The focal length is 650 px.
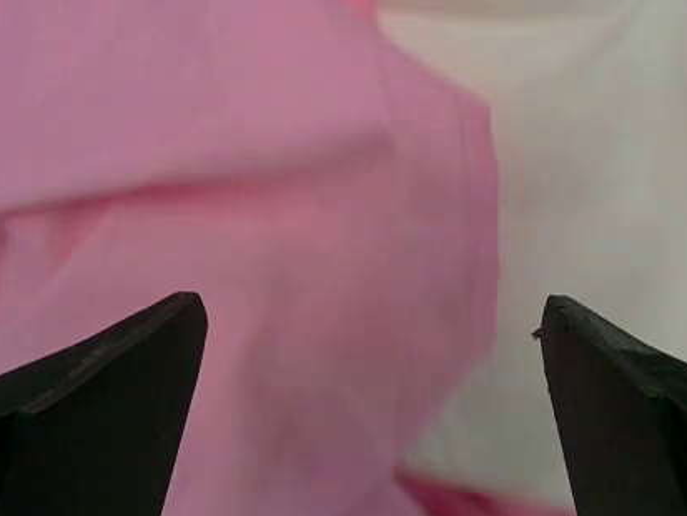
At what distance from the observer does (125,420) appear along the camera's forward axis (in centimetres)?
11.2

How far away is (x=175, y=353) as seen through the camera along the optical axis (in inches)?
5.40

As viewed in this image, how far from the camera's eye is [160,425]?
12.9 cm

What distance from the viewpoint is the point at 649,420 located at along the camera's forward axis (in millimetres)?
84

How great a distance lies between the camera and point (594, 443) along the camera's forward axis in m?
0.11

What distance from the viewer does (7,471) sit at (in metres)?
0.08

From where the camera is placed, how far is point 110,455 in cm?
10.7

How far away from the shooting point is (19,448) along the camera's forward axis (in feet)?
0.27

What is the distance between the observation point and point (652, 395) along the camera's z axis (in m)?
0.08
